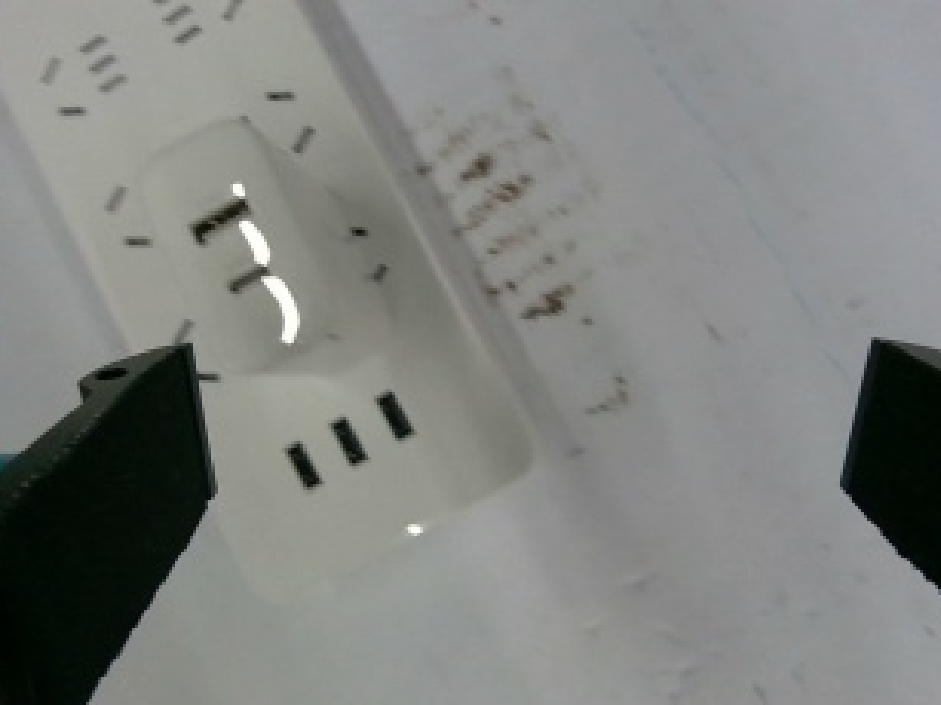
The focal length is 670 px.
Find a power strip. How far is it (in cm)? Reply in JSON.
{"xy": [262, 259], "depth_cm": 13.4}
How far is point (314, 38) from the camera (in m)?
0.17
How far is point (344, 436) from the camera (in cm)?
17.3
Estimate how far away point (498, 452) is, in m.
0.17
